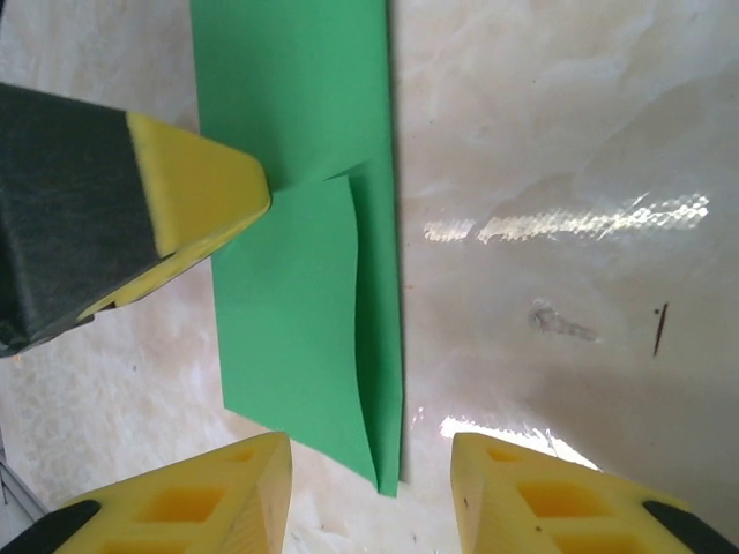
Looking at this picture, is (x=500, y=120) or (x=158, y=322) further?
(x=158, y=322)

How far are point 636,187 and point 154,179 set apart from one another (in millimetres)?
98

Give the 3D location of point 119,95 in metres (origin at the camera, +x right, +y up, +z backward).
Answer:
(-0.119, 0.088, -0.213)

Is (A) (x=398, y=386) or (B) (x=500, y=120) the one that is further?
(A) (x=398, y=386)

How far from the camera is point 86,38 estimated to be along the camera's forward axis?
0.229m

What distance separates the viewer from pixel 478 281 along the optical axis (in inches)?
4.21

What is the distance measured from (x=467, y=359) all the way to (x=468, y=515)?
0.039m

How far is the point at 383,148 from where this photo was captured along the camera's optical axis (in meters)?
0.119

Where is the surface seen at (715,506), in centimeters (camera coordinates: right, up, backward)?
(6.3, -4.1, -8.2)

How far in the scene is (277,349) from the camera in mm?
160

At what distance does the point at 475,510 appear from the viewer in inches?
2.96

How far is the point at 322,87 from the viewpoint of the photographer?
0.129 m

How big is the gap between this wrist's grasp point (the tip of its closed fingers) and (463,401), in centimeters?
3.1

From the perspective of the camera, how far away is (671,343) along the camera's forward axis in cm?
8.3

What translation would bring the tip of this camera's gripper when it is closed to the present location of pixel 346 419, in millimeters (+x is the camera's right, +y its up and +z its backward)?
(-8, -8, -49)

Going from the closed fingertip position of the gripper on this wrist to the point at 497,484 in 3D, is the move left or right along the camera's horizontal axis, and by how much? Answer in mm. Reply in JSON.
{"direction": "right", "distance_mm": 19}

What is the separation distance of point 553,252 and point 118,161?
94mm

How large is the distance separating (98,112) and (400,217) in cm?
7.2

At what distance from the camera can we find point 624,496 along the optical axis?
64 millimetres

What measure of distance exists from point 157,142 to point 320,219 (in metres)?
0.050

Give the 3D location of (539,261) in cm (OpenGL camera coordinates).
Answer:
(3.6, 0.4, -9.7)

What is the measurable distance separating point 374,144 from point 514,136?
0.126 ft

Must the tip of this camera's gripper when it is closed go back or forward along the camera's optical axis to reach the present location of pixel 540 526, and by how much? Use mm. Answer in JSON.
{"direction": "back", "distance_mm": 36}

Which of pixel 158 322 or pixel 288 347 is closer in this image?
pixel 288 347

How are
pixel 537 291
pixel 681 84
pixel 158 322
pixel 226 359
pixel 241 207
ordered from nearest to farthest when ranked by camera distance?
1. pixel 681 84
2. pixel 537 291
3. pixel 241 207
4. pixel 226 359
5. pixel 158 322

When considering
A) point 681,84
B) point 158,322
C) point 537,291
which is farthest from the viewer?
point 158,322

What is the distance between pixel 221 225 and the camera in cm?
11.3
